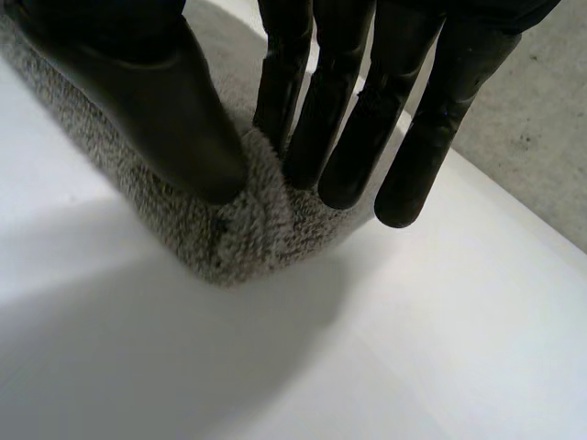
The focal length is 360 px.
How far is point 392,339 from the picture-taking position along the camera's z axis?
0.486ft

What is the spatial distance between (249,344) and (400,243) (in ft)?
0.42

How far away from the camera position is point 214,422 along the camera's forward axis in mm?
91

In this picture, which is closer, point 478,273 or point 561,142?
point 478,273

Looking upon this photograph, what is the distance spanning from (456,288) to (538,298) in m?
0.11

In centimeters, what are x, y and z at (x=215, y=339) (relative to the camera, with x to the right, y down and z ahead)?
(-2.2, 3.6, 10.7)

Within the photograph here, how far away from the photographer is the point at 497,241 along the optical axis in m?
0.33

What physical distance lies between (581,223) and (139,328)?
64.1 cm

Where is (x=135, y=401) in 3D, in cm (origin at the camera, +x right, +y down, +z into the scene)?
(-3.7, 4.4, 8.6)

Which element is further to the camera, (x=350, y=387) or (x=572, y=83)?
(x=572, y=83)

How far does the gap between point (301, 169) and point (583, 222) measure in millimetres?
577

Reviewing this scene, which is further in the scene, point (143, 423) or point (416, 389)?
point (416, 389)

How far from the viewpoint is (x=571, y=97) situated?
51.0cm

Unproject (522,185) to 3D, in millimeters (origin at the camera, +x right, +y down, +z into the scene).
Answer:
(366, -50, 565)

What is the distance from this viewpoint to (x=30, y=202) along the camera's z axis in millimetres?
108

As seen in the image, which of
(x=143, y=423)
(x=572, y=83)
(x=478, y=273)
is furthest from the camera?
(x=572, y=83)

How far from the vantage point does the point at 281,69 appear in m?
0.14

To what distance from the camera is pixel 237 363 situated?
0.11 m

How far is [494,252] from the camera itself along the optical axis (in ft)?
0.98

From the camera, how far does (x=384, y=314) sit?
15.7cm

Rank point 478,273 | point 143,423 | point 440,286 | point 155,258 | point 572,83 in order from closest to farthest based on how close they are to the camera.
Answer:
point 143,423
point 155,258
point 440,286
point 478,273
point 572,83

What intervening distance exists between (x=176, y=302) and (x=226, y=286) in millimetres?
20

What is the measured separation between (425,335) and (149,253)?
0.404ft
